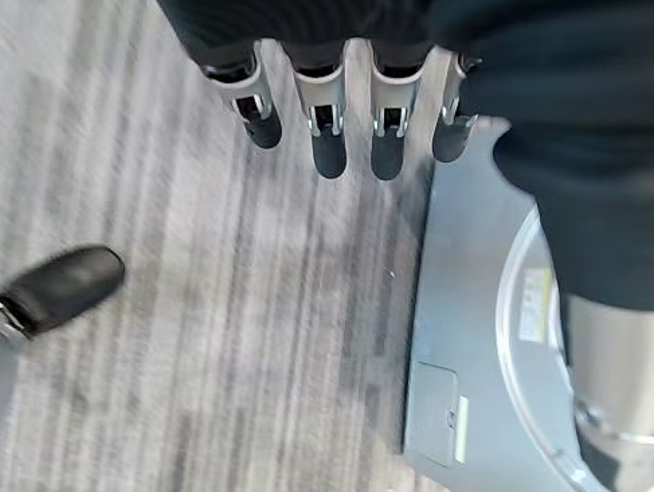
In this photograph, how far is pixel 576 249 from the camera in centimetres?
6.8

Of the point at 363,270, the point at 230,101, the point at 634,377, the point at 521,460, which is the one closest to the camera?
the point at 634,377

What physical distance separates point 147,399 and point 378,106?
1.541 ft

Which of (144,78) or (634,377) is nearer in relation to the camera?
(634,377)

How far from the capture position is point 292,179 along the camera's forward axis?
589 mm

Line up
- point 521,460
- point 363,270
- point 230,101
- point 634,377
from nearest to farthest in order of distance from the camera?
point 634,377 < point 230,101 < point 521,460 < point 363,270

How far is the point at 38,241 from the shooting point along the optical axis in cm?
46.3

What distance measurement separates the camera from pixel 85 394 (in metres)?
0.47

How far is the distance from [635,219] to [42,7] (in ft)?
1.92

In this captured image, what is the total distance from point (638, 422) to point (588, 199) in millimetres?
52

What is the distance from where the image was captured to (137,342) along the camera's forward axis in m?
0.49

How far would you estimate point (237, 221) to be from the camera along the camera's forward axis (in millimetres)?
550

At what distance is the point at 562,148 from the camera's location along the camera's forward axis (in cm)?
6.0

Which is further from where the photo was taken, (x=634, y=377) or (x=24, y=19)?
(x=24, y=19)

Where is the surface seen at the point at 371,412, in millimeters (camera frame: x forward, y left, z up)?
(616, -66, -252)

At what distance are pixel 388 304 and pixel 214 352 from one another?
0.27 m

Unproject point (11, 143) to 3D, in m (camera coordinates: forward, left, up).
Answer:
(0.457, 0.310, 0.100)

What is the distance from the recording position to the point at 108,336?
1.585 ft

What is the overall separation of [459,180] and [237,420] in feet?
1.45

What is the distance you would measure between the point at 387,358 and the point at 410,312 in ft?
0.28

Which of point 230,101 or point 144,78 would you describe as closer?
point 230,101

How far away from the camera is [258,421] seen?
542 mm

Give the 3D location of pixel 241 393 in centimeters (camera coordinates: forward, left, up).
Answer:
(53.6, 11.0, -18.8)
